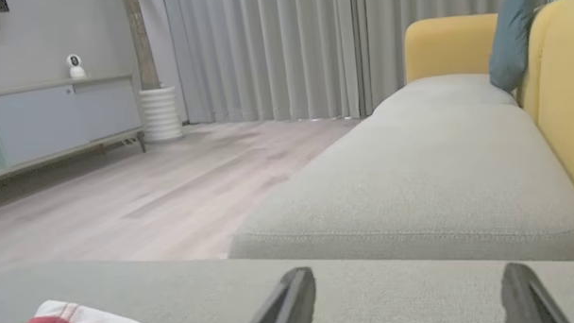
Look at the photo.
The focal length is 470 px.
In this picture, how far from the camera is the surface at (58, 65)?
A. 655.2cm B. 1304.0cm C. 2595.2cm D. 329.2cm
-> D. 329.2cm
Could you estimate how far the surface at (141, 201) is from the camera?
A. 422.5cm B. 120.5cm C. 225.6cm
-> C. 225.6cm
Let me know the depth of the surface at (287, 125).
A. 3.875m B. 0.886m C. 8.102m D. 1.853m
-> A. 3.875m
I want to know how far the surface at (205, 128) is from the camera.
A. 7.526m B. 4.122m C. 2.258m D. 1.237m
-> B. 4.122m
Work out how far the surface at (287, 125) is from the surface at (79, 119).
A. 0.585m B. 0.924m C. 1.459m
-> C. 1.459m
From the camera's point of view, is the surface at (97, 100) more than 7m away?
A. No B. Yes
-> A. No
